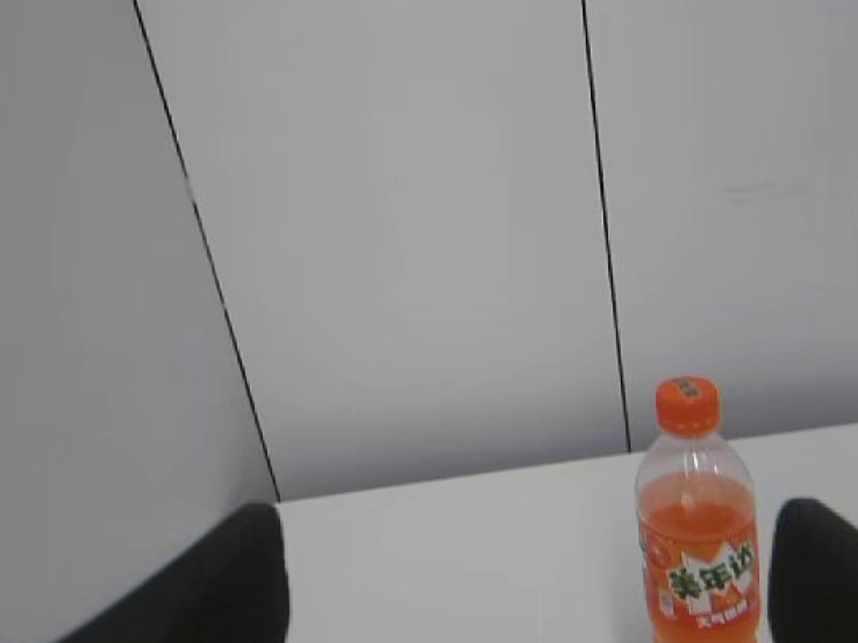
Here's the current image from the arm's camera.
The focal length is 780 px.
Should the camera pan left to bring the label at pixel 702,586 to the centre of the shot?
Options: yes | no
no
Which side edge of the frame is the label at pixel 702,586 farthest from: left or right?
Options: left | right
left
